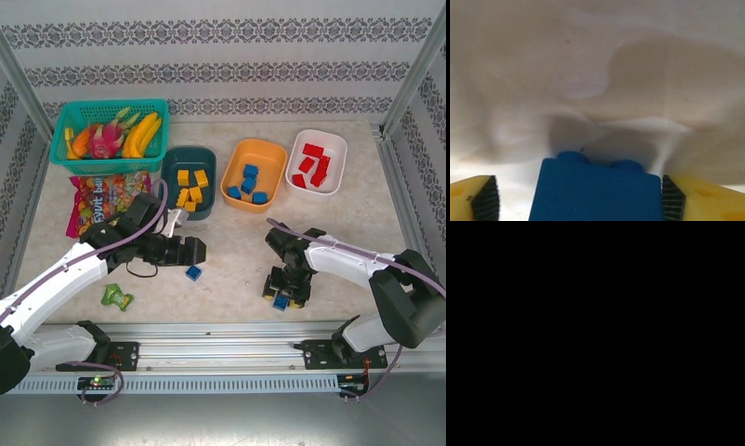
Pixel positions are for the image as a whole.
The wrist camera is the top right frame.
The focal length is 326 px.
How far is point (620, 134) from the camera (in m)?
0.084
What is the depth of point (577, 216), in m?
0.074
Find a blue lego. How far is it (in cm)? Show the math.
Pixel: (595, 214)
Edges: (531, 207), (663, 207)
Apparent span = 663 − 531 = 132 px
Actual span ≈ 3.1 cm
Distance = focal length × actual span / apparent span = 326 × 3.1 / 132 = 7.7 cm
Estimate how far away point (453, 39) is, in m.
0.070
